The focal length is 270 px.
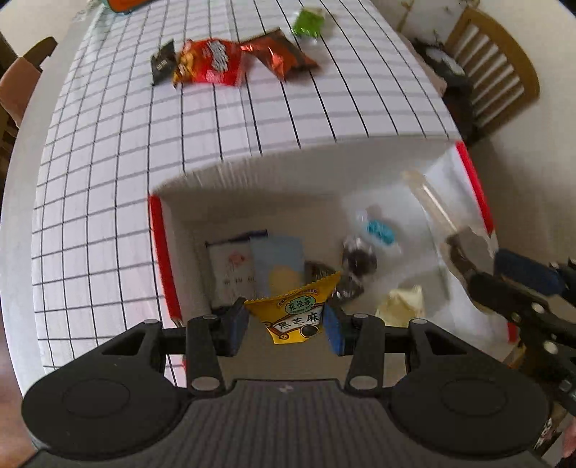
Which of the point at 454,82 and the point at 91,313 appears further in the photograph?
the point at 454,82

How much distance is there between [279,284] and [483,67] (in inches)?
43.13

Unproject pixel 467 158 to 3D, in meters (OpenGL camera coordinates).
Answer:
(0.171, 0.077, -0.205)

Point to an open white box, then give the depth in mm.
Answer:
(252,176), 207 mm

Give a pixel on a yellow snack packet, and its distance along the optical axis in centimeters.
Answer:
(297,315), 14.2 centimeters

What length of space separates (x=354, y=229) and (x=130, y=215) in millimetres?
259

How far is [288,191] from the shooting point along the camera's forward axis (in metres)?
0.245

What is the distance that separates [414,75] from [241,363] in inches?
19.62

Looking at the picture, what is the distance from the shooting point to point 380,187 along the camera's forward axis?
0.951 feet

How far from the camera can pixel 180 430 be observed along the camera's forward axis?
0.042 meters

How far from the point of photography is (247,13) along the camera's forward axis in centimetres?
38.0

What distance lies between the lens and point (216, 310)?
0.255m

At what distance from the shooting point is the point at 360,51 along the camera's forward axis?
36.6 cm

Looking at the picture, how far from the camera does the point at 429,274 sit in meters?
0.286

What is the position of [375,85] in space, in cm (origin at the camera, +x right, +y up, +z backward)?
(13.7, 23.5, -34.8)

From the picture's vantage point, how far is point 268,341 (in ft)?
0.855

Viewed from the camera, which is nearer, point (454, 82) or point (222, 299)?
point (222, 299)

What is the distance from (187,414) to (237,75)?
0.386m

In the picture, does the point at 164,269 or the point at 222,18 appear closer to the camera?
the point at 164,269
